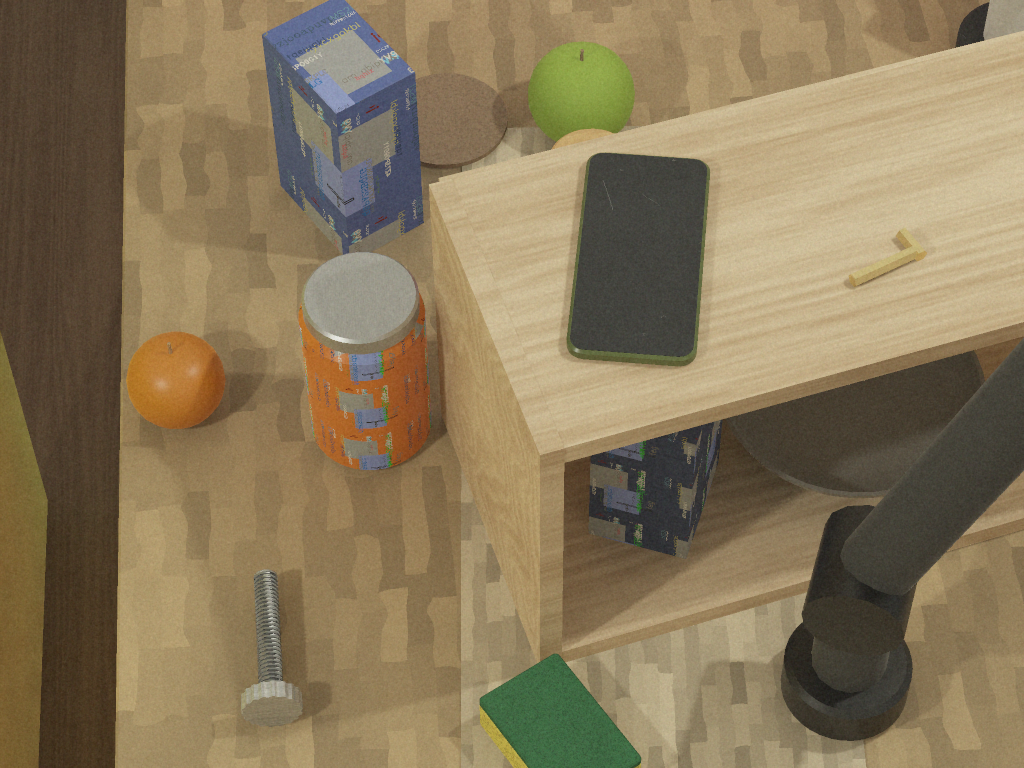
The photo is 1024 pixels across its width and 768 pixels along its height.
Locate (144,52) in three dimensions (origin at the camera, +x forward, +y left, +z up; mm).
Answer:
(1941, 283, 255)

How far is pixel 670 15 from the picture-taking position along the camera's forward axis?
195.9 cm

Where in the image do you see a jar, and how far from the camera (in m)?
[366,360], 1.603 m

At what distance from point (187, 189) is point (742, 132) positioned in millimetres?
482

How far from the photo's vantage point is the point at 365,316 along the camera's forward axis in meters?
1.602

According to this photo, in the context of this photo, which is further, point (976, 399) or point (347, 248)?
point (347, 248)

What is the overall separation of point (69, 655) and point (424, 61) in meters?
1.003

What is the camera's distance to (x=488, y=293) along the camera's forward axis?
1487 mm

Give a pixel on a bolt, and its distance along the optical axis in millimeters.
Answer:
(271, 688), 1560 millimeters

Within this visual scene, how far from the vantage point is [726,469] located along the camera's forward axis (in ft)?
5.519

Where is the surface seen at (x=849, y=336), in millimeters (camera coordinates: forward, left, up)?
(1466, -196, 28)

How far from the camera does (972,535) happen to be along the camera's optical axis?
1653 mm

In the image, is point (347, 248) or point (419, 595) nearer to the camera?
point (419, 595)

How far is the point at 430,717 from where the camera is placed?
5.217 ft

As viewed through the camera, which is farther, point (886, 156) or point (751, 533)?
point (751, 533)

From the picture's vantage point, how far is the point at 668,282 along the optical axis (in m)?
1.481

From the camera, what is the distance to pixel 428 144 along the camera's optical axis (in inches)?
73.76

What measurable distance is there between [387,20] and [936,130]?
21.66 inches

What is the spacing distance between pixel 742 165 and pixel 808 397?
227mm
